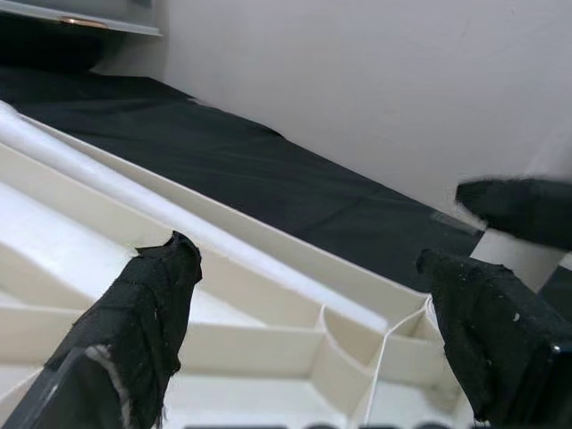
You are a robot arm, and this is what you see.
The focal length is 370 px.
When pixel [175, 357] and pixel [129, 59] are compared by distance to the camera, the closer is pixel [175, 357].
Pixel [175, 357] and pixel [191, 76] are 80.4 centimetres apart.
The vector from pixel [139, 293] to pixel [471, 289] has a length of 7.0 centimetres.
The estimated depth of pixel [191, 76] from the camera is 78.8 centimetres.
